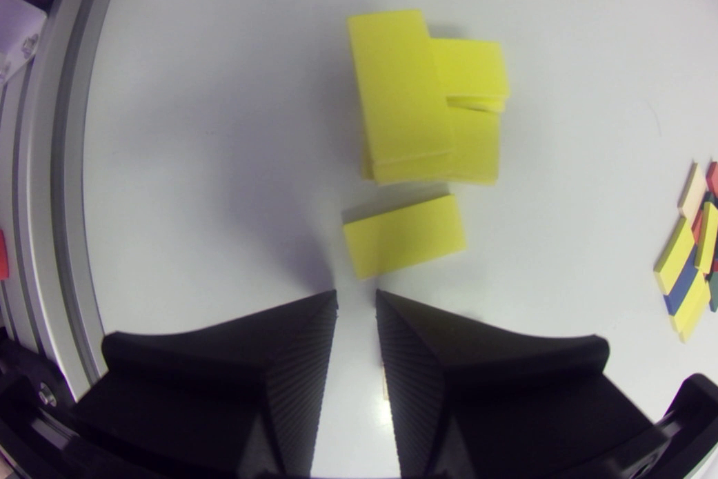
Ignore everything else; how wide is the yellow brick seen at (407, 236)? Give it in cm.
Answer:
2.0 cm
please estimate depth for the yellow brick seen at (407, 236)
Give it in cm.
Answer:
11.0 cm
From the image, estimate how long the yellow brick seen at (407, 236) really is. Give it in cm.
Answer:
4.1 cm
